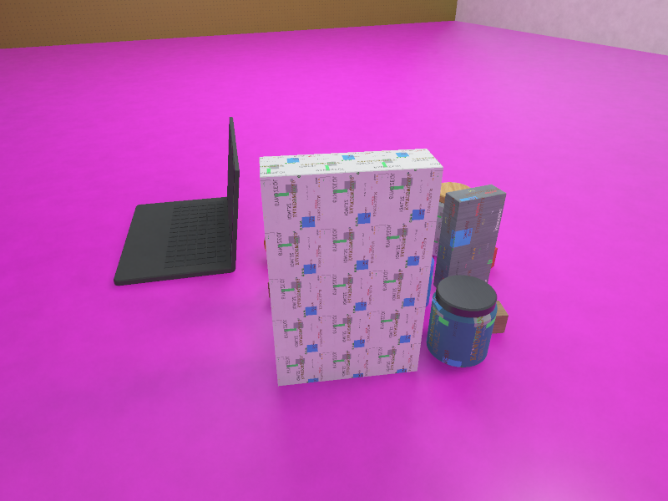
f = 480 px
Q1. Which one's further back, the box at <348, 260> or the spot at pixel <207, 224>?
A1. the spot at pixel <207, 224>

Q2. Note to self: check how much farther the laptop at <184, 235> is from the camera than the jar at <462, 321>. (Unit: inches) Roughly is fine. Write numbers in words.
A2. thirteen inches

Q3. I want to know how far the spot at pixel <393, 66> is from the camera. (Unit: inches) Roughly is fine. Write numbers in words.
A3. ninety-nine inches

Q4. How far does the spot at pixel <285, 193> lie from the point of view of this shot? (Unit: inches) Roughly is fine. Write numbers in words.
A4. twenty inches

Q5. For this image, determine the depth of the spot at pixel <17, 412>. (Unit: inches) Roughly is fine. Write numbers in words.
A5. twenty-four inches

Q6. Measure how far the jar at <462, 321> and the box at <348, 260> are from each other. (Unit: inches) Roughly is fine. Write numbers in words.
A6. seven inches

